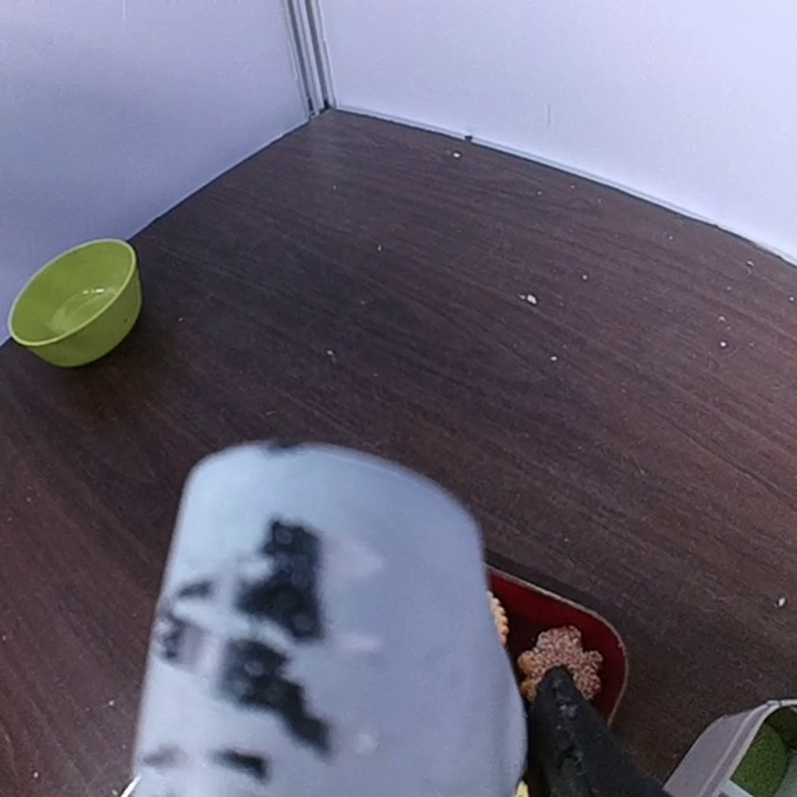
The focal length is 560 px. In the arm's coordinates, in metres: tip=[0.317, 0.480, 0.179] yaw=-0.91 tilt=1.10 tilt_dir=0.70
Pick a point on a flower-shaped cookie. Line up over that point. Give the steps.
Flower-shaped cookie: at (557, 648)
Where the gripper would land: (465, 747)
Offset right in the image ~ 0.043 m
Offset up in the image ~ 0.042 m
Image right, in the arm's axes = (cos(yaw), sin(yaw)) = (cos(-0.91), sin(-0.91)) = (0.614, -0.790)
Image up, in the arm's axes = (-sin(yaw), cos(yaw)) = (0.790, 0.614)
Move = offset right * image right + offset up * image up = 0.043 * (0.614, -0.790) + 0.042 * (0.790, 0.614) = (0.060, -0.008) m
New position = tip + move = (0.317, 0.480) + (0.060, -0.008) = (0.377, 0.472) m
Distance to move = sqrt(0.060**2 + (-0.008)**2) = 0.061 m
Already lined up (within 0.02 m)? 0.061 >= 0.02, so no
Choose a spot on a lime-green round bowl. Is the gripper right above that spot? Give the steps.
Lime-green round bowl: at (77, 308)
Where the gripper would land: (465, 747)
Offset right in the image ~ -0.298 m
Offset up in the image ~ 0.295 m
Image right, in the arm's axes = (cos(yaw), sin(yaw)) = (cos(-0.91), sin(-0.91)) = (0.614, -0.790)
Image up, in the arm's axes = (-sin(yaw), cos(yaw)) = (0.790, 0.614)
Move = offset right * image right + offset up * image up = -0.298 * (0.614, -0.790) + 0.295 * (0.790, 0.614) = (0.050, 0.417) m
New position = tip + move = (0.317, 0.480) + (0.050, 0.417) = (0.367, 0.897) m
Distance to move = sqrt(0.050**2 + 0.417**2) = 0.420 m
Lined up (within 0.02 m)? 0.420 >= 0.02, so no
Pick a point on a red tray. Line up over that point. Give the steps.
Red tray: at (535, 610)
Where the gripper would land: (465, 747)
Offset right in the image ~ 0.035 m
Offset up in the image ~ 0.063 m
Image right, in the arm's axes = (cos(yaw), sin(yaw)) = (cos(-0.91), sin(-0.91)) = (0.614, -0.790)
Image up, in the arm's axes = (-sin(yaw), cos(yaw)) = (0.790, 0.614)
Move = offset right * image right + offset up * image up = 0.035 * (0.614, -0.790) + 0.063 * (0.790, 0.614) = (0.071, 0.011) m
New position = tip + move = (0.317, 0.480) + (0.071, 0.011) = (0.388, 0.491) m
Distance to move = sqrt(0.071**2 + 0.011**2) = 0.072 m
Already lined up (within 0.02 m)? 0.072 >= 0.02, so no
